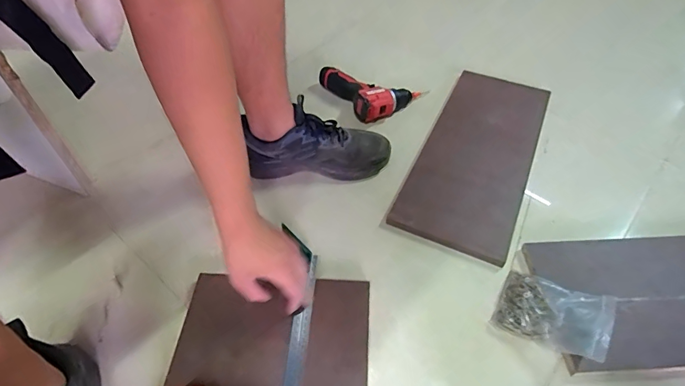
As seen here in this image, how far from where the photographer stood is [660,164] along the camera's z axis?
0.803 meters

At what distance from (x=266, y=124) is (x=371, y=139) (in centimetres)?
20.3

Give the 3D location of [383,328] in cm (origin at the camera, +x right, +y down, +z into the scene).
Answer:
(5.9, 19.5, 59.6)

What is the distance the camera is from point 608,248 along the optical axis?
2.207 feet

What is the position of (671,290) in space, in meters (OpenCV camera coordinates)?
(0.497, 0.147, 0.623)

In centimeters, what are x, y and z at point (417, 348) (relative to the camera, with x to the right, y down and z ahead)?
(10.6, 22.0, 58.3)

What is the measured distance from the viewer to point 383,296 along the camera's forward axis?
62.6cm

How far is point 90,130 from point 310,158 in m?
0.497

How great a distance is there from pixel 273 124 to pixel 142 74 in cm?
43.0

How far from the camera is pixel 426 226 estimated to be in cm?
69.6

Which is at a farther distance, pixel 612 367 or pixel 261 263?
pixel 612 367

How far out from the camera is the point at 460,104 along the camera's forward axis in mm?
856

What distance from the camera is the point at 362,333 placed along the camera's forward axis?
58.3 centimetres

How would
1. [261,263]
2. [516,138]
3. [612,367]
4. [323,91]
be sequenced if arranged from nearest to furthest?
[261,263] < [612,367] < [516,138] < [323,91]

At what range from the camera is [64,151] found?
68.0cm

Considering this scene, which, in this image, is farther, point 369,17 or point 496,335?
point 369,17

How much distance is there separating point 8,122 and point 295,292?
0.489 m

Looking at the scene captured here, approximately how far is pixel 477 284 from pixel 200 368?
420 mm

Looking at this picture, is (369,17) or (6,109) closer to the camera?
(6,109)

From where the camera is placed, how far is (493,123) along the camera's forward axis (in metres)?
0.824

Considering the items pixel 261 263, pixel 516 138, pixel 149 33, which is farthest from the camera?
pixel 516 138

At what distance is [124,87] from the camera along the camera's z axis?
2.984 feet

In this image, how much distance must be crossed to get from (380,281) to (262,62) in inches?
14.66
